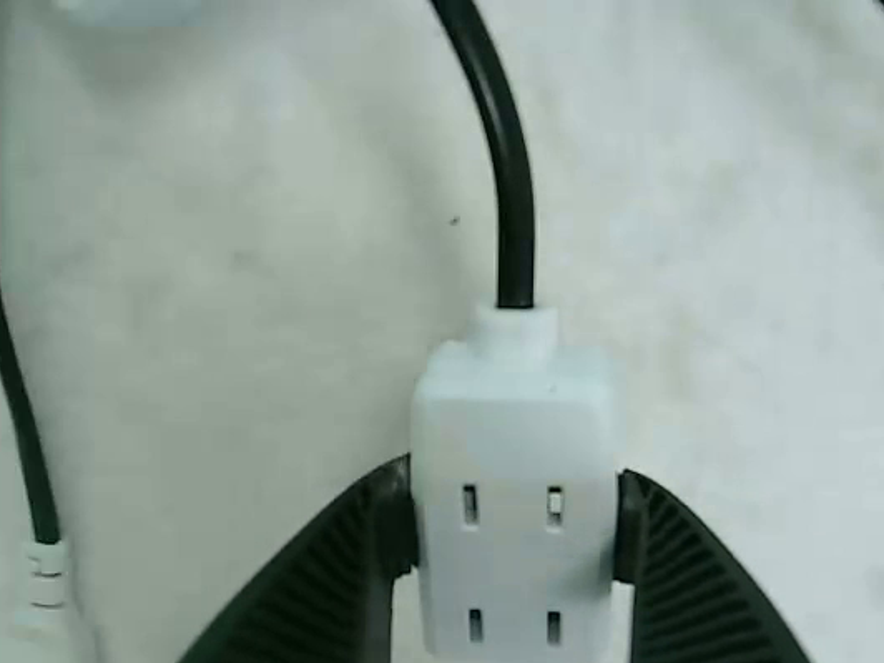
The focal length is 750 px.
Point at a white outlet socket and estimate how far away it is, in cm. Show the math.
Position in the image: (512, 416)
Edges: (411, 486), (615, 486)
Span in the image = 615 - 411 = 204 px
True span ≈ 3.3 cm
Distance from the camera = focal length × true span / span in the image = 750 × 3.3 / 204 = 12.1 cm
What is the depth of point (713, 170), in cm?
12.0
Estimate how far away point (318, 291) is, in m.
0.132
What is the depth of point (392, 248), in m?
0.128
